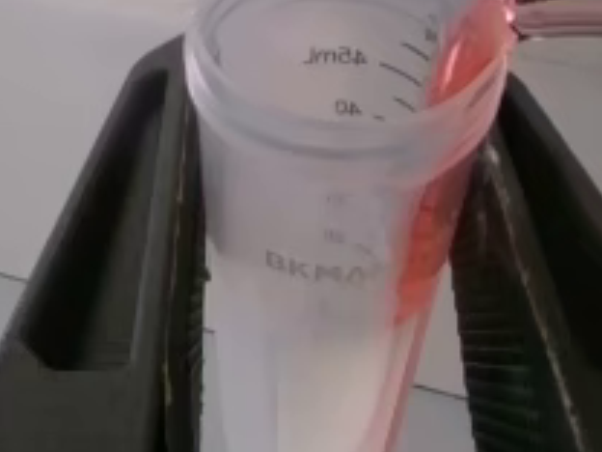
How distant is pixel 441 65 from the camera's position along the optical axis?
0.111 m

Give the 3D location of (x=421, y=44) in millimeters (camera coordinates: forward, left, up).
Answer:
(112, -14, 22)

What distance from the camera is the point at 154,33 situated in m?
0.841

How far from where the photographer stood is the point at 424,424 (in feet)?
3.337

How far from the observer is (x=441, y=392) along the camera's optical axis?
102.1 cm

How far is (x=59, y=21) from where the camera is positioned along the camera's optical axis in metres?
0.859

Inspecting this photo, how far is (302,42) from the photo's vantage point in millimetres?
115

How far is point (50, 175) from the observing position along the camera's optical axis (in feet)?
3.304

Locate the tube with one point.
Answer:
(331,262)

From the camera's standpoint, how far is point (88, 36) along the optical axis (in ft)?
2.830
